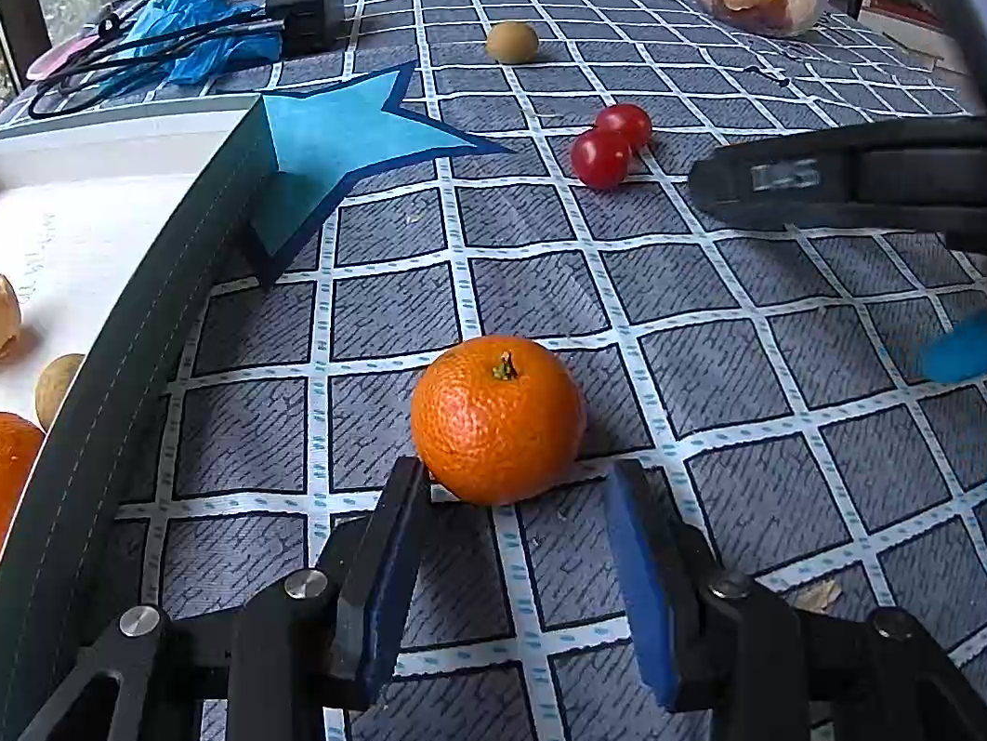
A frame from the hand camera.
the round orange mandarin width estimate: 3 cm
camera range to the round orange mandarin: 11 cm
